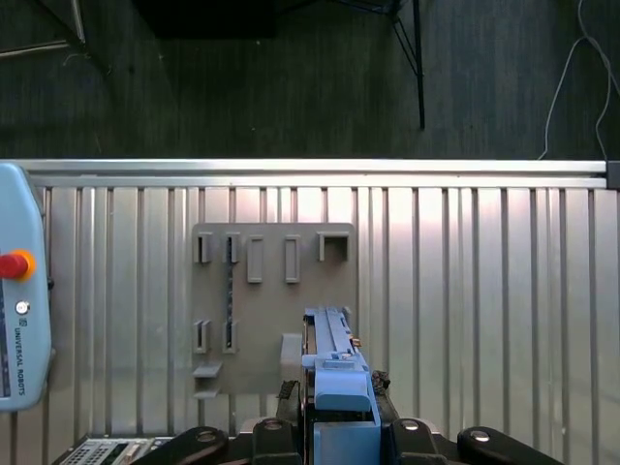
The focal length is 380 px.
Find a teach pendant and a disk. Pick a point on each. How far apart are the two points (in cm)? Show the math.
Teach pendant: pixel (15, 321), depth ≈ 44.6 cm
Disk: pixel (334, 361), depth ≈ 14.0 cm
Difference in the image plane ≈ 36.1 cm
Depth difference = 44.6 − 14.0 = 30.6 cm
Distance = √(difference in the image plane² + depth difference²) = √(36.1² + 30.6²) = 47.3 cm
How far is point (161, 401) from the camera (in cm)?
48.8
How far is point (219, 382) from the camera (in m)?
0.472
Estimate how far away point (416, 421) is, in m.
0.113
